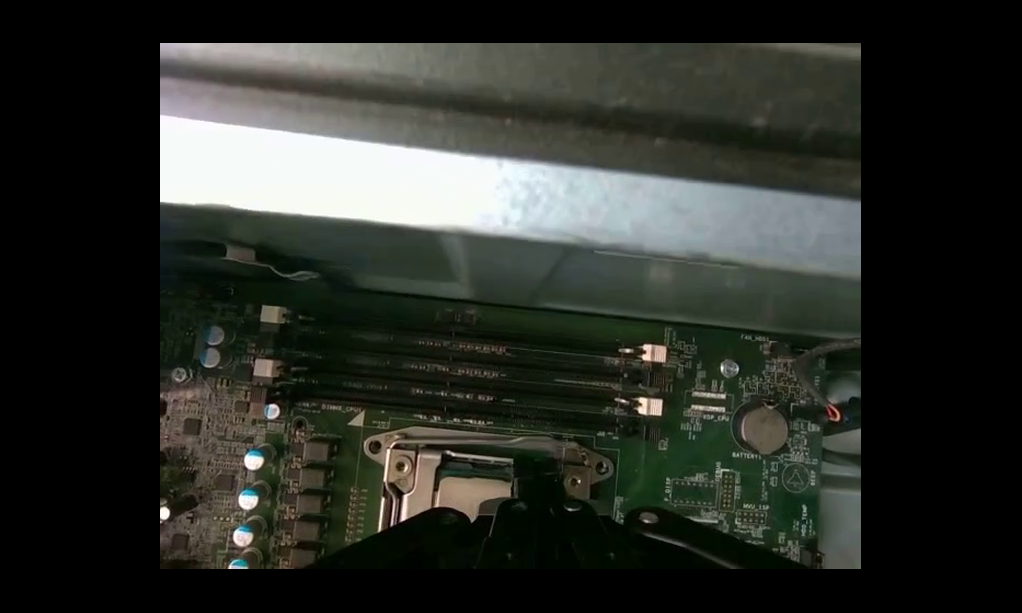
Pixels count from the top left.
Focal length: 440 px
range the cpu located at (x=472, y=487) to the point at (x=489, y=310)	2.8in.
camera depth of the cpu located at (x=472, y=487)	6.7in.
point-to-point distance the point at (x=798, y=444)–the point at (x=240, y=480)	9.2in.
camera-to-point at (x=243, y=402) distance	6.9in.
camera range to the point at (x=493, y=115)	1.4in.
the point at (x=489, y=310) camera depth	7.2in.
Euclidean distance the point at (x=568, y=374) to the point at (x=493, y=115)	6.0in.
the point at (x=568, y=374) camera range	7.1in.
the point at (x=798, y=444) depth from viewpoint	7.3in.
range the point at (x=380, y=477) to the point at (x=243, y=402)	2.5in.
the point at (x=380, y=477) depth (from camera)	6.9in.
